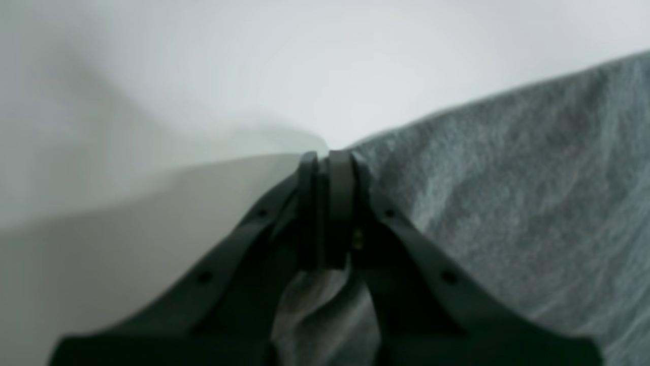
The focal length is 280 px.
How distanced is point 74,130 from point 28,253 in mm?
59

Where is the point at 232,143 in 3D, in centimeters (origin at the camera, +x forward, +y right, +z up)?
(12.3, -4.4, 1.9)

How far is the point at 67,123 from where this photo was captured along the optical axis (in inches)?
4.63

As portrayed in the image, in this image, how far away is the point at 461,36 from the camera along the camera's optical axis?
12.5cm

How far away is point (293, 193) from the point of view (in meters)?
0.097

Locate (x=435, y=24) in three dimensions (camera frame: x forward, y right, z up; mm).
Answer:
(124, 47, 73)

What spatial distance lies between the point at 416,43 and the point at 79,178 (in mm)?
161

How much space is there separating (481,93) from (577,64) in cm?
5.0

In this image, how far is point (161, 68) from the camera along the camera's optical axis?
118mm

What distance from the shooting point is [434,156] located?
0.419 ft

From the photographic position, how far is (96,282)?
0.124 m

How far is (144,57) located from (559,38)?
0.188 metres

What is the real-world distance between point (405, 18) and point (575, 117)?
0.309 ft

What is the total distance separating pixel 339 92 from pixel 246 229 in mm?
76

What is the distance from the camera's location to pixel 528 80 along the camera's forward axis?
0.128 m

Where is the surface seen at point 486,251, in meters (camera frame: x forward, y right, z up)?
(0.133, 0.075, -0.032)

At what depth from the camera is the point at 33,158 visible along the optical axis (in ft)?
0.386

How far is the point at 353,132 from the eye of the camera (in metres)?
0.125
